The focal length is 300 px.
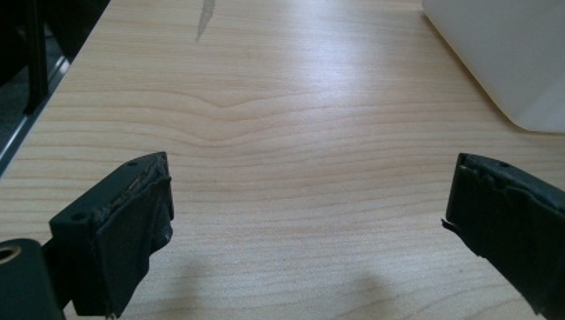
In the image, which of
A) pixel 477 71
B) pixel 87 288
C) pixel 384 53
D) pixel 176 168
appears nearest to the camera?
pixel 87 288

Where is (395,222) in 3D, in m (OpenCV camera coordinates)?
(0.049, 0.027, 0.131)

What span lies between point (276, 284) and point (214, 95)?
0.109m

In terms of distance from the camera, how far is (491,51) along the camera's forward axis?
0.603 feet

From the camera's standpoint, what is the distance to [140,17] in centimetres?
21.8

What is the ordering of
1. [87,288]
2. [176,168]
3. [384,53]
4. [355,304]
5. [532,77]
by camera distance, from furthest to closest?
[384,53], [532,77], [176,168], [355,304], [87,288]

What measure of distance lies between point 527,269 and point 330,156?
91 millimetres

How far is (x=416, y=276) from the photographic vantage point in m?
0.117

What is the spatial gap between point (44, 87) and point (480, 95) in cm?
115.9

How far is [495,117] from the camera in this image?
0.184 m

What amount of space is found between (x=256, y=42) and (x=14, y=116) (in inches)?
41.07

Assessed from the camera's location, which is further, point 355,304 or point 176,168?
point 176,168

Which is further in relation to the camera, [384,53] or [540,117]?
[384,53]

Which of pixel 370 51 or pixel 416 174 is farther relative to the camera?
pixel 370 51

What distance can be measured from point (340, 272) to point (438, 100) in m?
0.134

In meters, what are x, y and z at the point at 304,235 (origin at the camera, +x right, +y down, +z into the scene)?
(0.009, 0.031, 0.123)

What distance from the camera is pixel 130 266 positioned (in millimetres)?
68

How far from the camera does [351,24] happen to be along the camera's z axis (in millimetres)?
242

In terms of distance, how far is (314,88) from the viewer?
184 mm

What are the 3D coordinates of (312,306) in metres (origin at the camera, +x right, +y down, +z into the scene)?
(0.011, 0.052, 0.106)

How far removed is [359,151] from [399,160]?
0.82 inches

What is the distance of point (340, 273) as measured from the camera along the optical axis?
115 mm

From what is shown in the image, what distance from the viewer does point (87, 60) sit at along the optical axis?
181 millimetres
